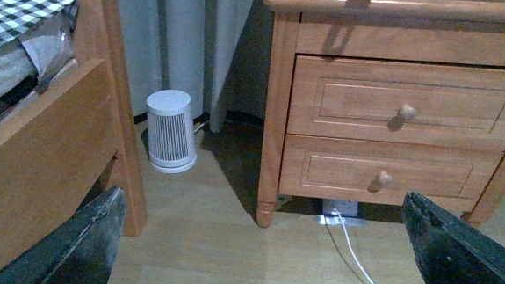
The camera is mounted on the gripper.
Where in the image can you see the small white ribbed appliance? (169, 131)
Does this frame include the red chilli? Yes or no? no
